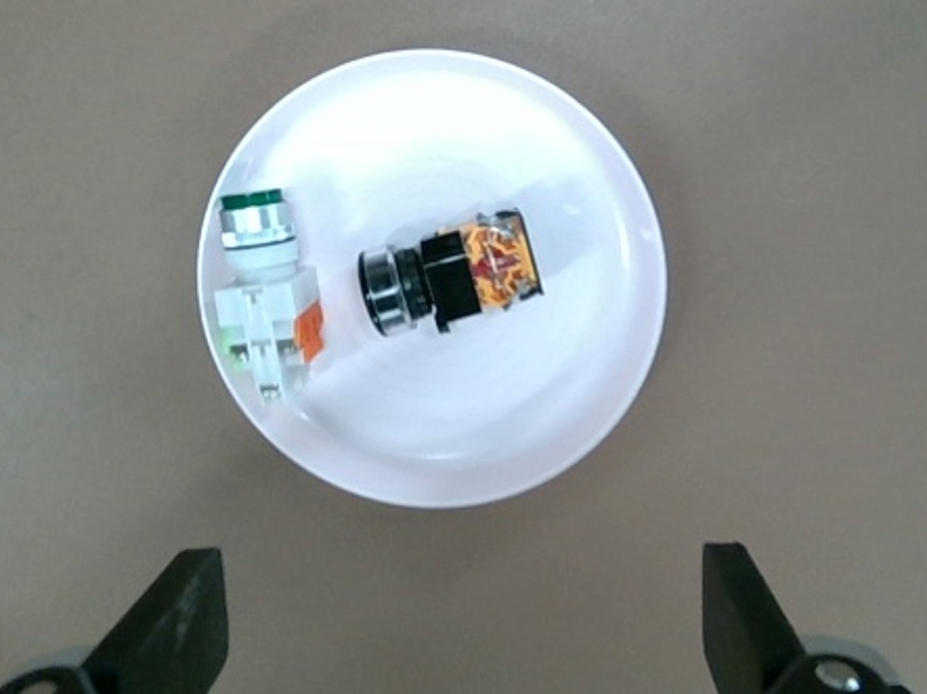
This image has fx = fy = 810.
**Question:** How do I reposition the tool tip sideways and up or down so it's aimed at the green-and-white component seen at (267, 294)? Measure in cm.
**Answer:** 8.1cm to the left / 3.2cm up

**Question:** How far to go forward till I'm level with the pink plate seen at (470, 472)? Measure in cm.
**Answer:** 17.9cm

**Question:** what sideways move puts the gripper in line with the orange switch seen at (454, 273)? Measure in cm.
**Answer:** 1.1cm to the left

**Question:** Tell me the up/down offset of the orange switch seen at (454, 273) relative to the end effector's line of sight in the wrist image. Measure in cm.
**Answer:** 4.0cm up

